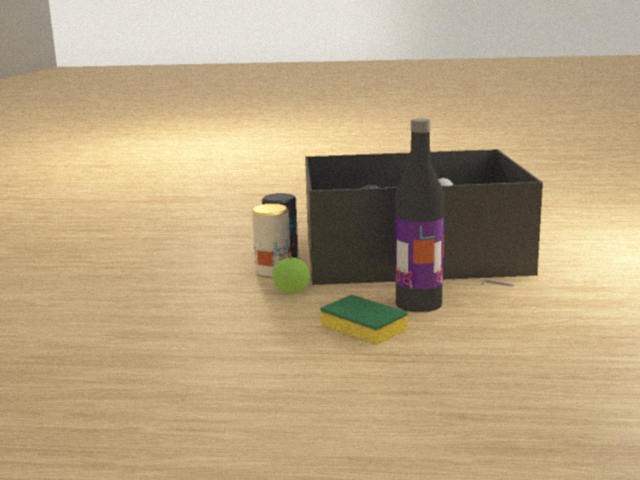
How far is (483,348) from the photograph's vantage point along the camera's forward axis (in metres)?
1.125

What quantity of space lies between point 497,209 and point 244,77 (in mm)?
3690

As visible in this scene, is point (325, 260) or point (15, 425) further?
point (325, 260)

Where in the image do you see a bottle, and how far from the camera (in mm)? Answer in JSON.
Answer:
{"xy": [419, 228], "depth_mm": 1214}

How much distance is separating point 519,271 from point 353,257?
29.6 cm

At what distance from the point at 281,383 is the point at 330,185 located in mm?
672

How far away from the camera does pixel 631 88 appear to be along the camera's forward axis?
150.21 inches

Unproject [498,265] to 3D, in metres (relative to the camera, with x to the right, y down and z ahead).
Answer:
(0.314, 0.045, 1.391)

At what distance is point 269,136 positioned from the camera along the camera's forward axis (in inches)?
111.53

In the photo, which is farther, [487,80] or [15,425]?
[487,80]

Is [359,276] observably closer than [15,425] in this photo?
No

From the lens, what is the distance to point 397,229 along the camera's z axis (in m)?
1.241

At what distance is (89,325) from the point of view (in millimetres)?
1245

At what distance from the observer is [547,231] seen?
1649 mm

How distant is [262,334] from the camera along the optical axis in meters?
1.193

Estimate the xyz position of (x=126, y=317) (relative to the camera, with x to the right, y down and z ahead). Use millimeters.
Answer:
(-312, 125, 1272)

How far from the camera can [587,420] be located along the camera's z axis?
93.2 centimetres

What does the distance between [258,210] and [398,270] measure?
0.975 ft
